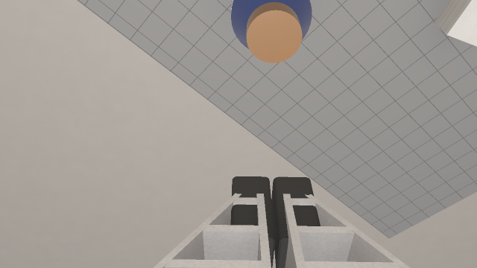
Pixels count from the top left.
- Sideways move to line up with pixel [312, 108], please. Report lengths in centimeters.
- Right: 5.7 cm.
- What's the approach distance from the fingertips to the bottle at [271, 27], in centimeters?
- About 11.3 cm.
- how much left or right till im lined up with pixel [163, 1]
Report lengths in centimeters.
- Left: 6.9 cm.
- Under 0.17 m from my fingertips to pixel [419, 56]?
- No.
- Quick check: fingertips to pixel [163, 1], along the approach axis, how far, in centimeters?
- About 21.5 cm.
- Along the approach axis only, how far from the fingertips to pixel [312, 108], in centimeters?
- About 21.6 cm.
